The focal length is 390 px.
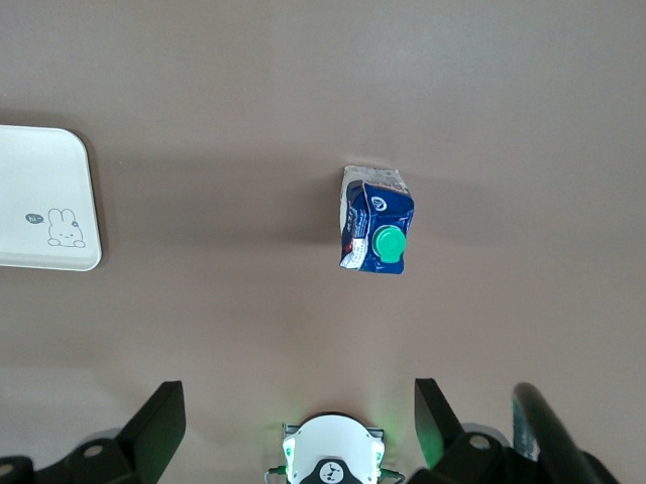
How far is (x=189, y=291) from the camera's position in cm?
63.8

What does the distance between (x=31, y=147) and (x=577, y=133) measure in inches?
30.24

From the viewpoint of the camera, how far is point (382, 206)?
15.17 inches

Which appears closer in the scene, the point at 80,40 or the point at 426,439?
the point at 426,439

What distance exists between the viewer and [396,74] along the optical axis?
0.510m

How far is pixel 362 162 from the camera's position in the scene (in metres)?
0.553

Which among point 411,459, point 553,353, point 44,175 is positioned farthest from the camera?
point 411,459

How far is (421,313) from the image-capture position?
24.85 inches

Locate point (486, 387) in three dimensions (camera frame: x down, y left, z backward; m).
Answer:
(0.251, -0.279, -0.676)

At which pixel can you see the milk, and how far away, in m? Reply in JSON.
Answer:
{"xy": [377, 233], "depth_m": 0.378}

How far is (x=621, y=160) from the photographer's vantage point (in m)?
0.533

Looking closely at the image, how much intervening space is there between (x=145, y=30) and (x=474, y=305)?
0.616 m

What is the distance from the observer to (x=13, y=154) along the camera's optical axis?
0.565 m

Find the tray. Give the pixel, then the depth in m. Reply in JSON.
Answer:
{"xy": [44, 203], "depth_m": 0.590}

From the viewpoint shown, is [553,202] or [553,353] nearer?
[553,202]

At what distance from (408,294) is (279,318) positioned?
21.4 cm

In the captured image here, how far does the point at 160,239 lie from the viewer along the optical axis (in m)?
0.607

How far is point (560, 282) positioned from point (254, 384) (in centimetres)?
53.6

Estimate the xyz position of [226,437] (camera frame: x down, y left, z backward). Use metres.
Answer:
(0.372, 0.190, -0.745)
